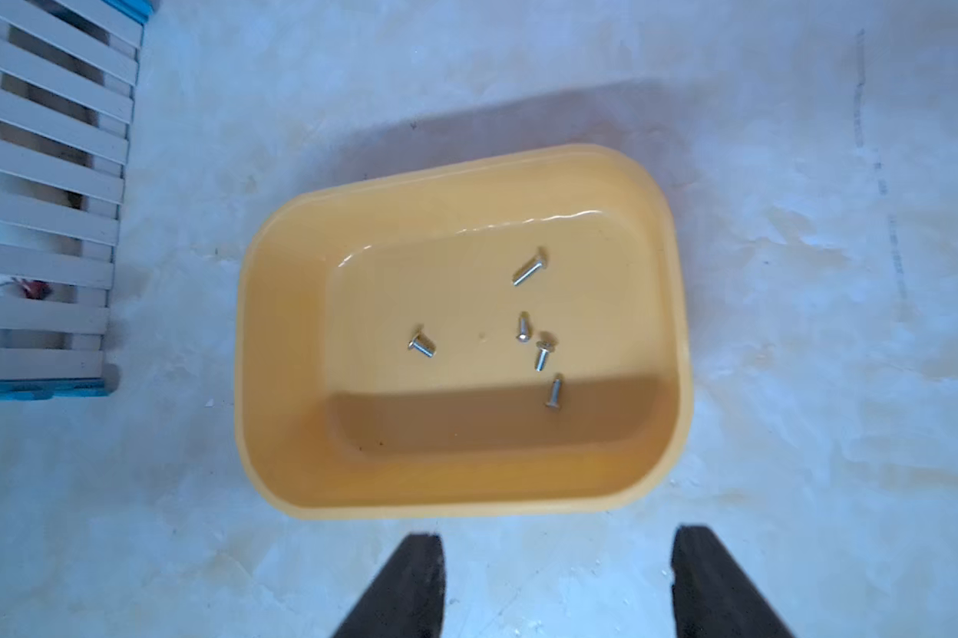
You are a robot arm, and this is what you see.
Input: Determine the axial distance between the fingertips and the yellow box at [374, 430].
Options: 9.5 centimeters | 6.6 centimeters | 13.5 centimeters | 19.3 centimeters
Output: 19.3 centimeters
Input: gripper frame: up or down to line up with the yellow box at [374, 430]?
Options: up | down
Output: down
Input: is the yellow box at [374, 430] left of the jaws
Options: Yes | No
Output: Yes
